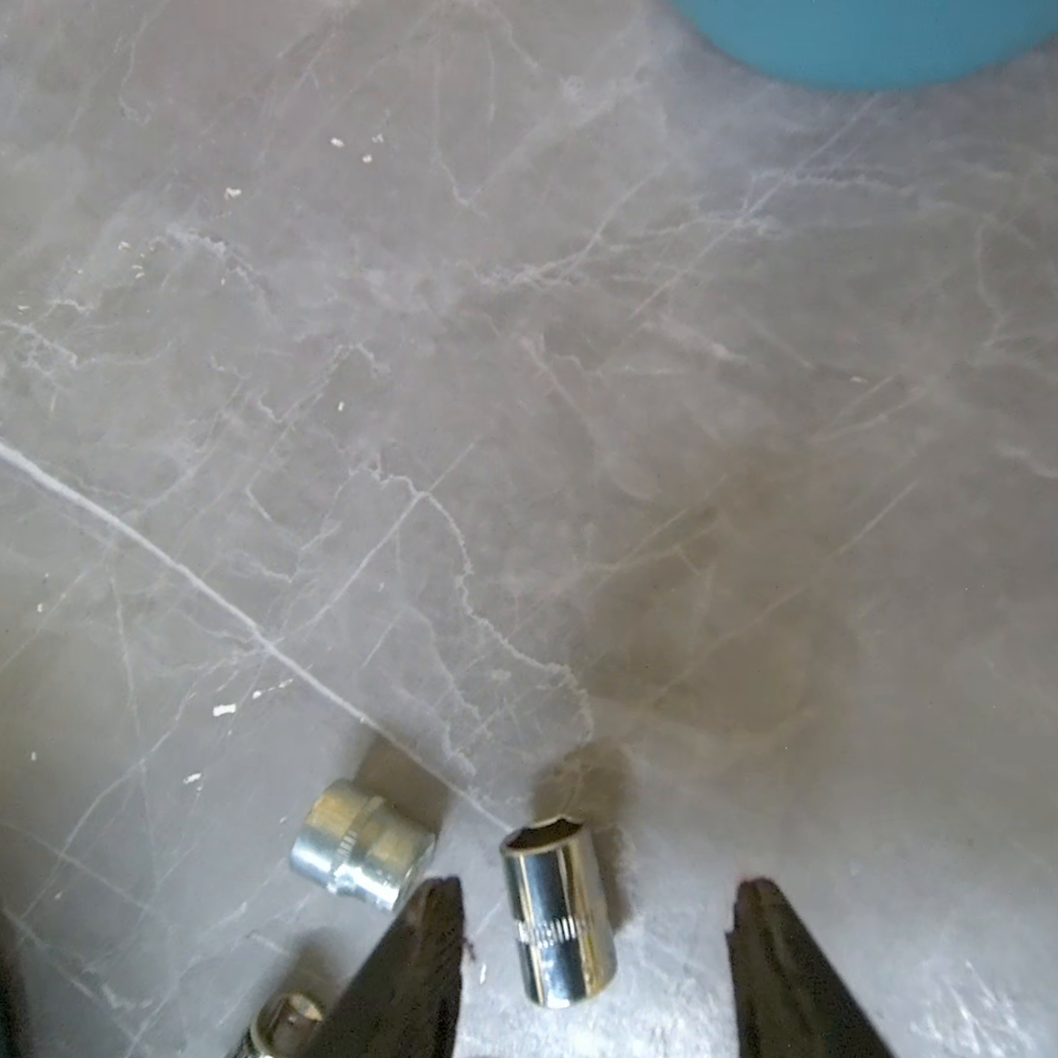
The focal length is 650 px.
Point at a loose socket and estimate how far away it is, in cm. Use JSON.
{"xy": [556, 954], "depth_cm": 11.7}
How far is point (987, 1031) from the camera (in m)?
0.113
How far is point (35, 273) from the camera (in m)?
0.170
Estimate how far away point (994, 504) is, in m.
0.116
